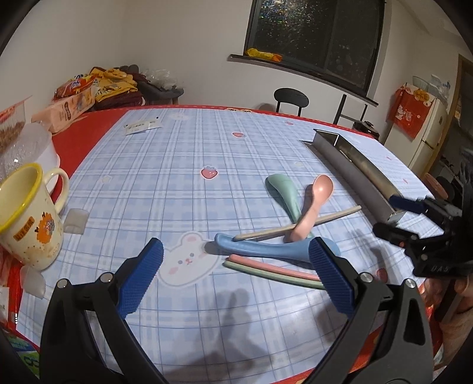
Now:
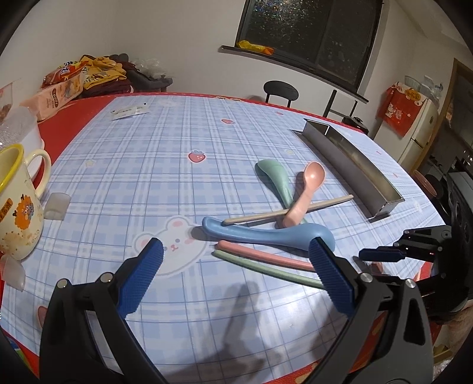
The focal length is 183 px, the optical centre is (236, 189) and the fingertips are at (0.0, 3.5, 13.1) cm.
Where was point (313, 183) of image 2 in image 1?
[321, 196]
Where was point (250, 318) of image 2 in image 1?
[257, 325]
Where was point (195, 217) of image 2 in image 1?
[208, 233]
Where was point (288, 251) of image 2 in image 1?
[294, 263]
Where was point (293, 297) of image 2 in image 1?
[297, 307]
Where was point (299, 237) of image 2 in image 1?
[305, 251]
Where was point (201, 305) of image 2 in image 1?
[212, 313]
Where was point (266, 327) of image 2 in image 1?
[271, 334]
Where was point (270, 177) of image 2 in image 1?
[280, 191]
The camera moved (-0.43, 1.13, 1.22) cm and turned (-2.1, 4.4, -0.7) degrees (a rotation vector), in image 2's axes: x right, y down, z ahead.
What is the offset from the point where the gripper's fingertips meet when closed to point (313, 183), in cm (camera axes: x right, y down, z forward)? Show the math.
Same point in image 1: (321, 196)
Lens distortion: small
Corrected for the turn = (321, 196) rotated by (2.1, -4.4, 0.7) degrees = (304, 190)
Parallax in x = 304 - 313 = -9 px, too small to triangulate
Depth ≈ 24.7 cm
Right of the camera ≈ 11.1 cm
Down from the camera ≈ -0.8 cm
Offset = (right, down, depth) - fingertips = (11.1, -0.8, 24.7) - (0.0, 3.5, 13.1) = (11.1, -4.3, 11.6) cm
If I closed now, would that point be between the fingertips? no
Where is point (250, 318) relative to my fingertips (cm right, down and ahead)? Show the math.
Same point in image 1: (257, 325)
Lens distortion: too large to triangulate
Depth ≈ 11.4 cm
Right of the camera ≈ 1.1 cm
Down from the camera ≈ 9.9 cm
Offset = (right, down, depth) - fingertips = (1.1, 9.9, 11.4) - (0.0, 3.5, 13.1) = (1.1, 6.4, -1.7) cm
If I closed now, would that point be between the fingertips? no
